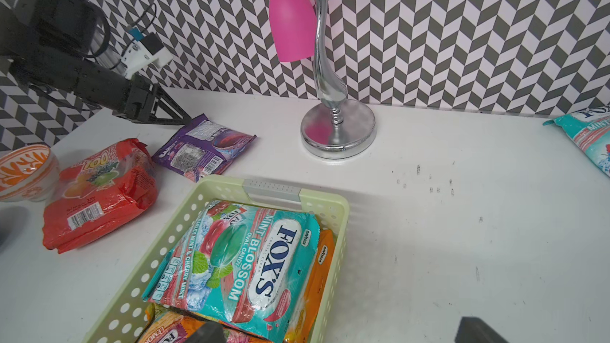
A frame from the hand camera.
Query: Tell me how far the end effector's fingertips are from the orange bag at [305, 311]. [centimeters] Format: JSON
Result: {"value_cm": 18.3}
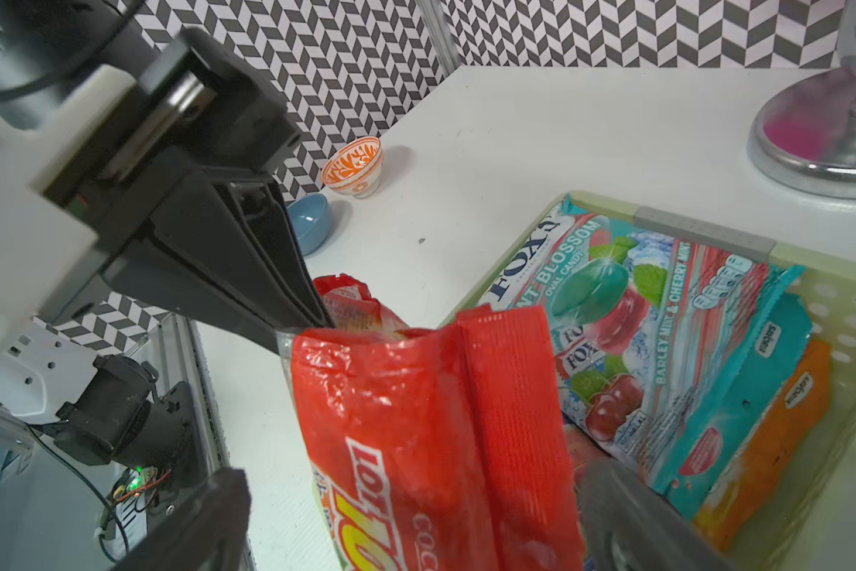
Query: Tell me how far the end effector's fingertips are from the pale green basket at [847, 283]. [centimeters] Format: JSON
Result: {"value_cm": 25.1}
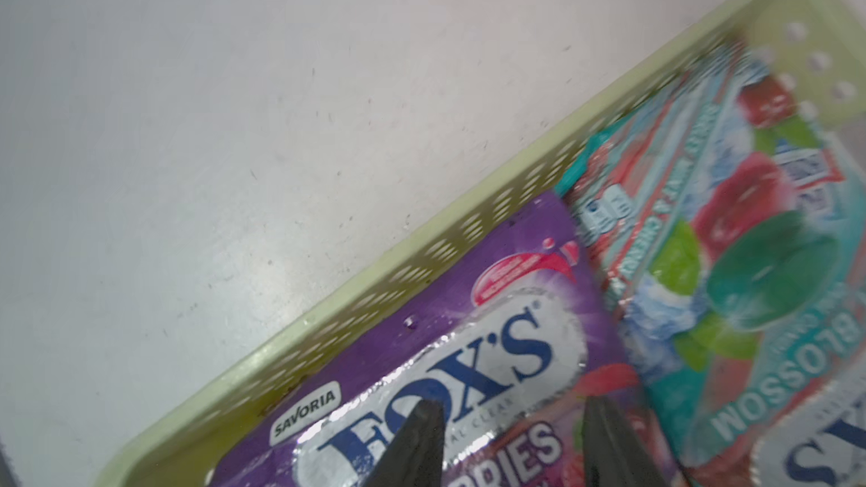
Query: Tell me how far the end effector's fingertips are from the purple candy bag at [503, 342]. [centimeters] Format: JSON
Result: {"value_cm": 2.9}
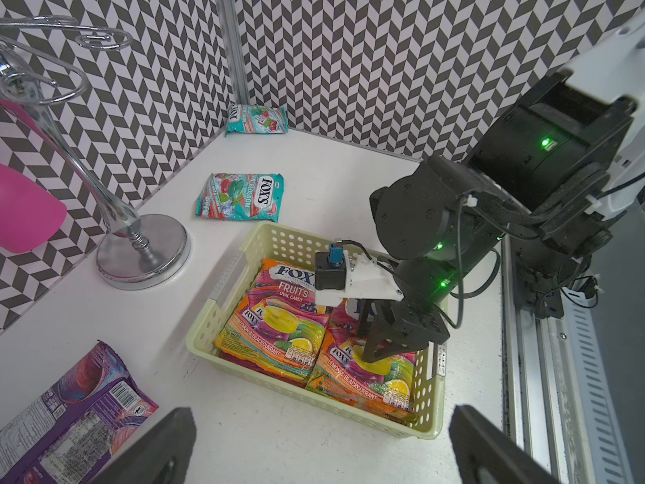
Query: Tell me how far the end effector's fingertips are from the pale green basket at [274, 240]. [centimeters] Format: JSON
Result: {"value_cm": 35.6}
